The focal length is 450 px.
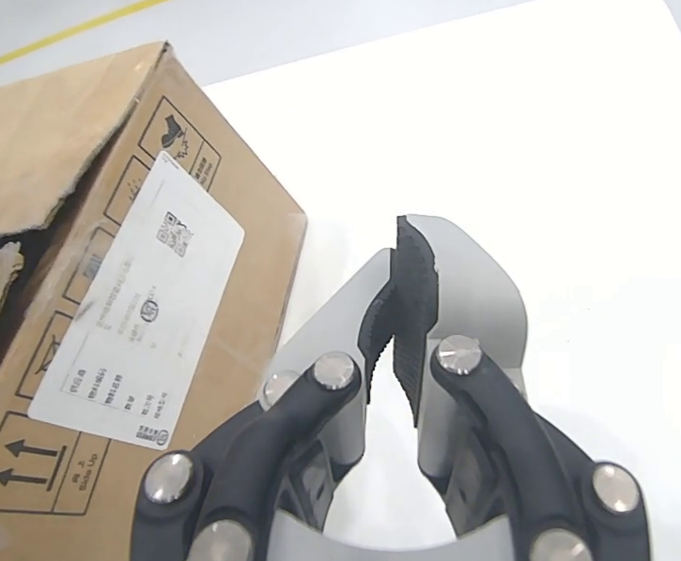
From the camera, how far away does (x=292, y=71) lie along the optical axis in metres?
0.464

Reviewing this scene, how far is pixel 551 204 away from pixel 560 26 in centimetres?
18.7

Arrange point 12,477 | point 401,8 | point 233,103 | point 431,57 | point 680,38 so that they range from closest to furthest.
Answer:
point 12,477 < point 680,38 < point 431,57 < point 233,103 < point 401,8

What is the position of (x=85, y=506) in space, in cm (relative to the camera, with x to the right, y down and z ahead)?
(-10.8, 9.5, 20.5)

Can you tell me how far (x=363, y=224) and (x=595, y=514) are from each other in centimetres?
28.8

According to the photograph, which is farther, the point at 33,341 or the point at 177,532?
the point at 33,341

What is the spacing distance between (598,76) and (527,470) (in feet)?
1.147

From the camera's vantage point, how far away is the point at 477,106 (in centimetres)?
34.6

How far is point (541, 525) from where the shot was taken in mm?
60

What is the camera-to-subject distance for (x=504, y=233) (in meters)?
0.289

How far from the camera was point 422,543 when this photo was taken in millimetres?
236

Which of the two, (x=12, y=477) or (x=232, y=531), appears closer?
(x=232, y=531)

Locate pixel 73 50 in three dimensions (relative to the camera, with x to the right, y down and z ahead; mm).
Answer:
(-1316, -1128, 2259)

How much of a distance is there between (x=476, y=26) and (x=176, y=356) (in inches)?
14.69

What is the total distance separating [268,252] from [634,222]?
0.239m

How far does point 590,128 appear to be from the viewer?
0.971 ft

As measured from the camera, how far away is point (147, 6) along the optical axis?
2194 mm

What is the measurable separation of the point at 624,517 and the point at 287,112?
0.433m

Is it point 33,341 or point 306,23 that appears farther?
point 306,23

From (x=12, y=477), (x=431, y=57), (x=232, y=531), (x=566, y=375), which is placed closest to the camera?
(x=232, y=531)

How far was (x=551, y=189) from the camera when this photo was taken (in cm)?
28.8

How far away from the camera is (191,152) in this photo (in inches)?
9.99

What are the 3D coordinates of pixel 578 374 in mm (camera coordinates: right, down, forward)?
(128, 53, 235)
